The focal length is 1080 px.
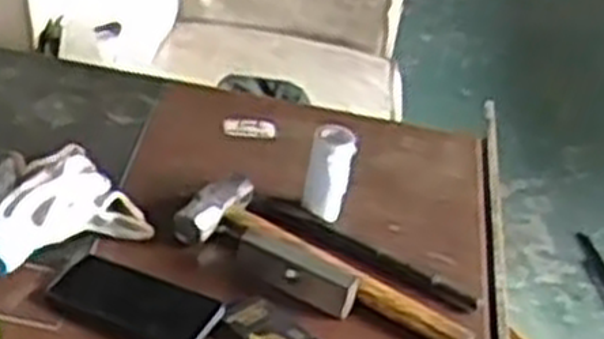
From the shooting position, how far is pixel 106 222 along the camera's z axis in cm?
106.7

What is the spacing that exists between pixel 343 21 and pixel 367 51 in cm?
8.3

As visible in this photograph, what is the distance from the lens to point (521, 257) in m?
2.429

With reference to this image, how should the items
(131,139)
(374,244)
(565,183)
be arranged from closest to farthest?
(374,244), (131,139), (565,183)

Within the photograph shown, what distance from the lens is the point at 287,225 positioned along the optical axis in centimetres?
110.7

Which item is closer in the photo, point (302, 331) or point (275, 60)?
point (302, 331)

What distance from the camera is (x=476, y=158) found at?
4.193 ft

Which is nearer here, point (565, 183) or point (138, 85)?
point (138, 85)

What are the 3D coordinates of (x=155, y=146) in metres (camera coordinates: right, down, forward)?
(-0.171, -0.027, 1.257)

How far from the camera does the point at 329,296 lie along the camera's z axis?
1034mm

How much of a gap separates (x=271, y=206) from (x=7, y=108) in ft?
1.153

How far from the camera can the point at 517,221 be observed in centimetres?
251.4

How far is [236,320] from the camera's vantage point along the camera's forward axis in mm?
990

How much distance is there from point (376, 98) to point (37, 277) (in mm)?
1324

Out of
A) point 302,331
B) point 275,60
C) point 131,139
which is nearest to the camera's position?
point 302,331

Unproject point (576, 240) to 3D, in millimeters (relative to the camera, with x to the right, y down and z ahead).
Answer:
(626, 163, 2528)

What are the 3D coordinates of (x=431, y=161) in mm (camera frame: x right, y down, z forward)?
(151, -9, 1279)

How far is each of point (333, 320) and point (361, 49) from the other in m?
1.345

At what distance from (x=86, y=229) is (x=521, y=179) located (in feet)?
5.718

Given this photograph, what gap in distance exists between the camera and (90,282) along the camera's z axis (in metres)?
1.005

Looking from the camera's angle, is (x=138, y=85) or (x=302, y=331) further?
(x=138, y=85)

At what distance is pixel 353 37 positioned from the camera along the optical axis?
2.297m

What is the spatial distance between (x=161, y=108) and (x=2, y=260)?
0.355m
